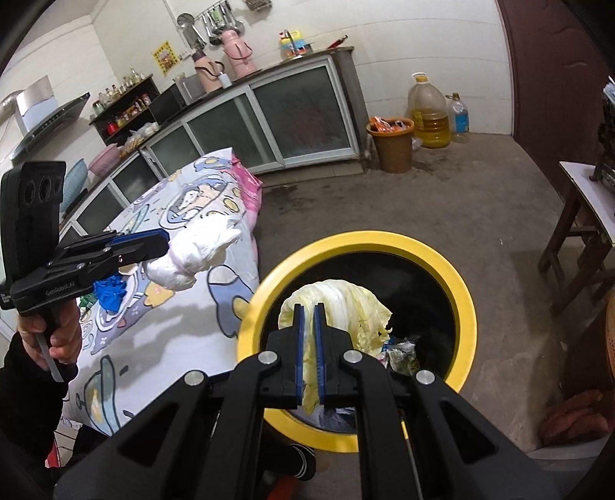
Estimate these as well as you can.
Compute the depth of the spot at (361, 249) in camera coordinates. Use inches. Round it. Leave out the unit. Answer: 13
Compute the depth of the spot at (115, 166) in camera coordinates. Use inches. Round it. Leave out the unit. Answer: 56
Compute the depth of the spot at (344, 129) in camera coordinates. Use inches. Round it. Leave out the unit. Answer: 45
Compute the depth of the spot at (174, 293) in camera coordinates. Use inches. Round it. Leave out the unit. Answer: 11
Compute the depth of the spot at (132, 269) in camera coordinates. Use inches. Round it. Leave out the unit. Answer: 16
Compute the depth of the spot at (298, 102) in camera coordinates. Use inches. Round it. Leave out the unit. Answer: 43
